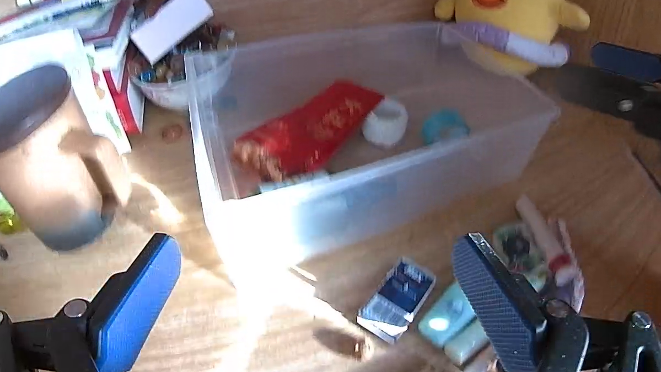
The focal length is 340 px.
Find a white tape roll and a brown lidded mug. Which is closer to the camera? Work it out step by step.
White tape roll: pixel (387, 121), depth: about 27.4 cm
Brown lidded mug: pixel (41, 155), depth: about 14.8 cm
Depths: 14.8 < 27.4
Closer to the camera: brown lidded mug
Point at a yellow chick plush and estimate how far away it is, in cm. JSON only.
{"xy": [510, 5], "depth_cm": 31.2}
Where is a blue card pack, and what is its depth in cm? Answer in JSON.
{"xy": [398, 295], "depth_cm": 18.5}
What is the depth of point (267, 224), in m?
0.164
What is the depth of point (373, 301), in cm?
18.3
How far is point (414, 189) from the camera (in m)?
0.198
